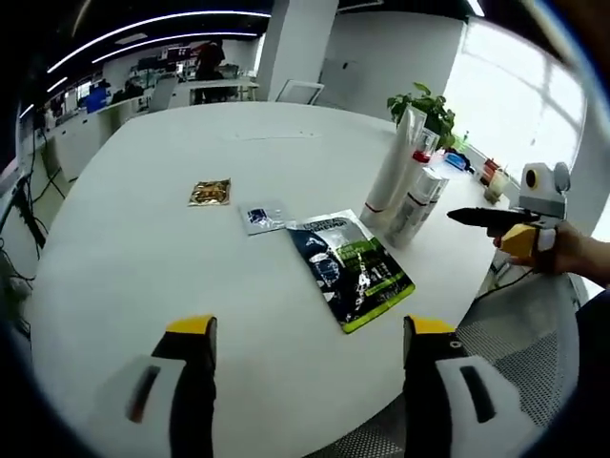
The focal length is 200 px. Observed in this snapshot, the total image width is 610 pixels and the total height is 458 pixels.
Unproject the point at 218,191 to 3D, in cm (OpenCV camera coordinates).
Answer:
(-14.4, -5.9, 29.4)

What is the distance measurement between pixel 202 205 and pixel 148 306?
0.544 ft

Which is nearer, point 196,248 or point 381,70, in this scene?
point 196,248

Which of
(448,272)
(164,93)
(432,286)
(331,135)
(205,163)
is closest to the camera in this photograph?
(432,286)

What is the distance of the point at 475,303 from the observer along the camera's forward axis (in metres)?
0.233

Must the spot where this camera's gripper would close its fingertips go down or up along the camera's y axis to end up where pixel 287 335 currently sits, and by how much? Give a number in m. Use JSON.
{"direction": "down", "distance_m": 0.049}

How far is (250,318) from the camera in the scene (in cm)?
17.1

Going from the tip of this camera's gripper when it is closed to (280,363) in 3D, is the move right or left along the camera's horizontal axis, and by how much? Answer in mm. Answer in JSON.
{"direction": "left", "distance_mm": 23}

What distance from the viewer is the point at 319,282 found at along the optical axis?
0.701 feet

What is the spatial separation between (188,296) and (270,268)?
9.6 centimetres

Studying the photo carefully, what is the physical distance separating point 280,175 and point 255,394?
340 millimetres

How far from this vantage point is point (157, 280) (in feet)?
0.553

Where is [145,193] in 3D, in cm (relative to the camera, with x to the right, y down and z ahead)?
(-28.1, -6.0, 25.6)

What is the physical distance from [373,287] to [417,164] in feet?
0.604

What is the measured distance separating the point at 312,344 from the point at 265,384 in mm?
58

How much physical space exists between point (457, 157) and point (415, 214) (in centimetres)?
111.0

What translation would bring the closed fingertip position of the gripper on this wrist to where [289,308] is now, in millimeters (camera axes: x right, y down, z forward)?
(-17, 29, 64)

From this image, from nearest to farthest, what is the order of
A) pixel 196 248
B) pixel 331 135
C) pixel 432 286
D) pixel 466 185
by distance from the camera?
pixel 196 248 < pixel 432 286 < pixel 331 135 < pixel 466 185

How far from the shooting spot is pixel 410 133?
20.2cm

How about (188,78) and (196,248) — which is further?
(188,78)

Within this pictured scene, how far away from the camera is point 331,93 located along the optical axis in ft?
9.556

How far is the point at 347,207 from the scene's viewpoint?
0.333 m

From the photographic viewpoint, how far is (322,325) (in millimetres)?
181

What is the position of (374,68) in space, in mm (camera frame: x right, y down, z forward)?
(944, -2333, 2136)

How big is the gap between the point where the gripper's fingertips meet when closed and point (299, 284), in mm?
87

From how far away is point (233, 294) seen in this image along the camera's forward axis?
0.606ft

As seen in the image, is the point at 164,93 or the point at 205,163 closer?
the point at 205,163
